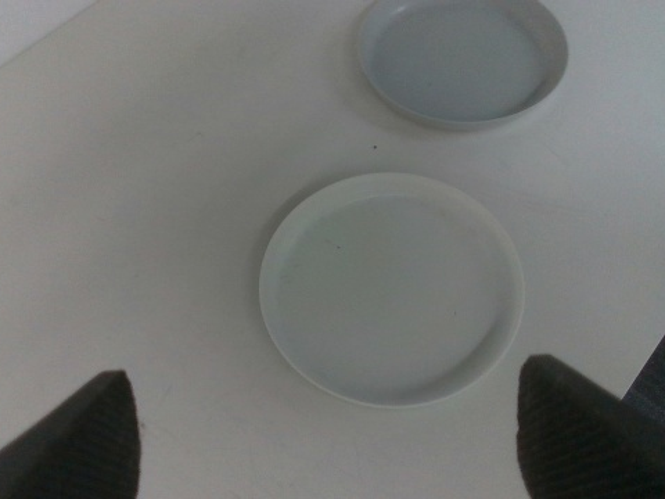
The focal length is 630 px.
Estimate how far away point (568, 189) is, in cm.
51.7
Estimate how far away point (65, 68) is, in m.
0.641
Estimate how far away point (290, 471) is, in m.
0.414
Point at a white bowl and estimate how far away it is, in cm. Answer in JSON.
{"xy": [394, 286], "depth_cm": 47.4}
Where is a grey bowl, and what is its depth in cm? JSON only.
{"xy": [463, 57], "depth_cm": 60.7}
